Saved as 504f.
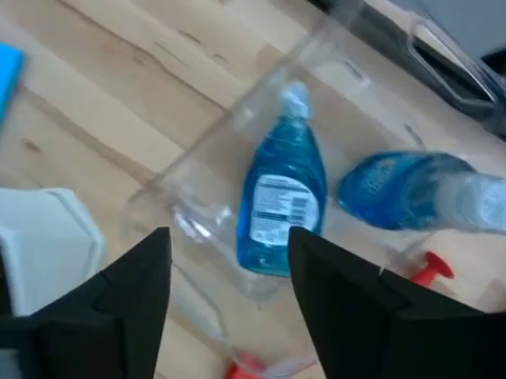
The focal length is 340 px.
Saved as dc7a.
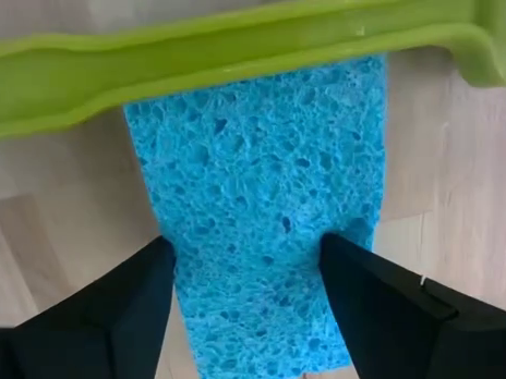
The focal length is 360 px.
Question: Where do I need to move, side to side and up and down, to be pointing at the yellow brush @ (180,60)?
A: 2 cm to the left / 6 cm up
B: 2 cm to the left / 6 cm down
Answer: A

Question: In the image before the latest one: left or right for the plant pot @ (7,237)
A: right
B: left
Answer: B

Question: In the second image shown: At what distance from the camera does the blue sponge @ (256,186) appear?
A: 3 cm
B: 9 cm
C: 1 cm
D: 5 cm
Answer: B

